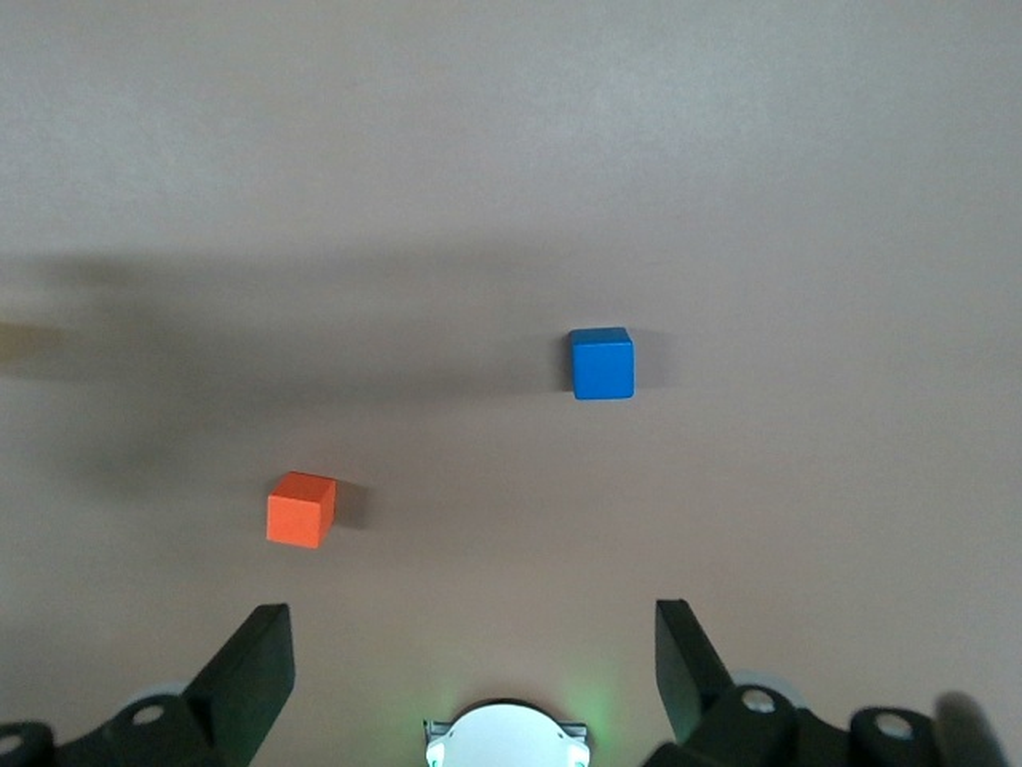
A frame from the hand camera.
From the camera's viewpoint, on which side of the blue block located at column 601, row 350 is the orange-red cube located at column 299, row 510 located: left or right? Return JSON.
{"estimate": "left"}
Suppose the blue block located at column 601, row 350 is pushed on its left side, camera view. Does it slide toward the orange-red cube located at column 299, row 510? Return JSON.
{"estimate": "no"}
